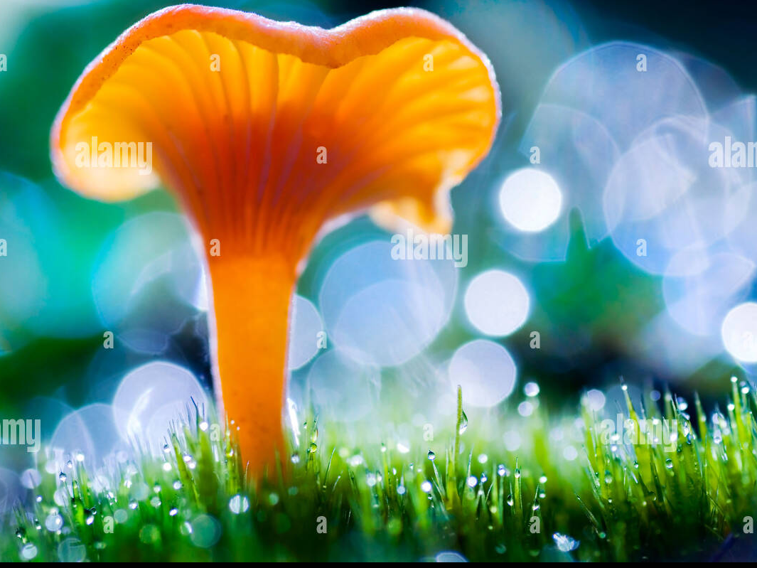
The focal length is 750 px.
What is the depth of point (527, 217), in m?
0.07
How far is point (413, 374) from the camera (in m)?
0.07
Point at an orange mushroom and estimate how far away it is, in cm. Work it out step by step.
Pixel: (276, 157)
Endpoints: (95, 197), (479, 53)
Apparent size = √((479 − 95)² + (197 − 53)²) = 410 px
Actual size ≈ 2.8 cm
Distance from the camera = focal length × actual size / apparent size = 750 × 2.8 / 410 = 5.1 cm
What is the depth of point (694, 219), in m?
0.07
